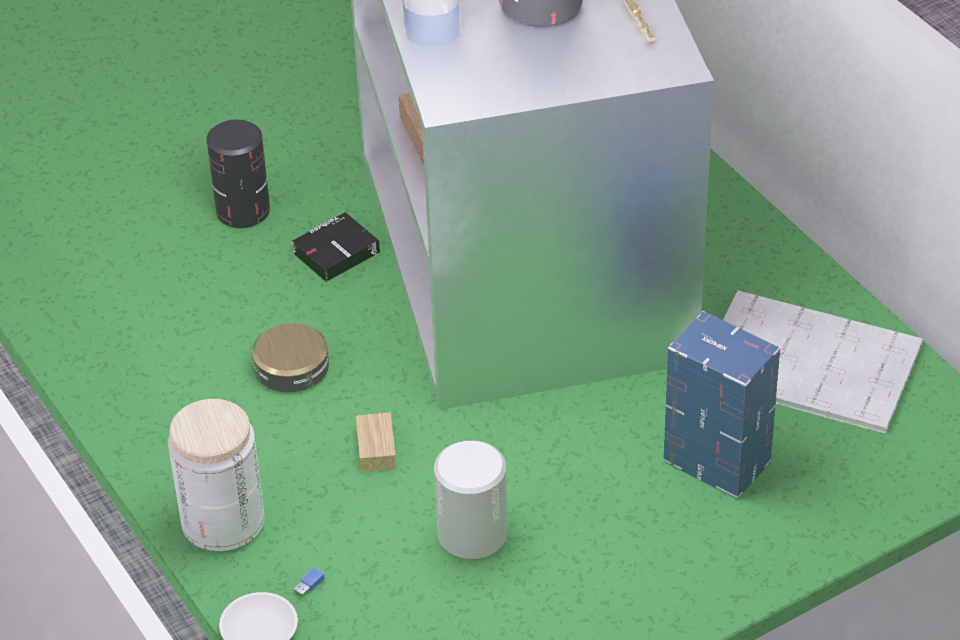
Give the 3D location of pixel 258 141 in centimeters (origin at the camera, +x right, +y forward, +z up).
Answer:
(-26.1, 287.4, 21.0)

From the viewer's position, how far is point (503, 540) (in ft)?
8.405

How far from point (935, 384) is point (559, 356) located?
16.64 inches

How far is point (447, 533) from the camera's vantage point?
2.540m

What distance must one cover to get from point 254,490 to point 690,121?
1.942 ft

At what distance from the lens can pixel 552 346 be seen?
2.688 m

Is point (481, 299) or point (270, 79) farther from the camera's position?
point (270, 79)

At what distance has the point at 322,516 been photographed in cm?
260.6

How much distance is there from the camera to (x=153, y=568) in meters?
3.779

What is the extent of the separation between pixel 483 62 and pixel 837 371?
557 mm

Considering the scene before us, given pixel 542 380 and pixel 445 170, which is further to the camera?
pixel 542 380

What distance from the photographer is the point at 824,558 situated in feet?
8.357

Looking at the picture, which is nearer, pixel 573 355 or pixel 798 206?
pixel 573 355

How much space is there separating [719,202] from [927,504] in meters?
0.527

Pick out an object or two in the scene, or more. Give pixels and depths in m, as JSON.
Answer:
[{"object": "book", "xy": [830, 360], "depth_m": 2.743}, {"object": "box", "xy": [335, 246], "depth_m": 2.884}]

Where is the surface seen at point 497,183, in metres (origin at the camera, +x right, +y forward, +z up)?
(0.018, 2.507, 0.140)

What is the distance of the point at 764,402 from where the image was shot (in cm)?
255.3

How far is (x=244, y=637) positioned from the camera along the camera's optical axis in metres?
2.485
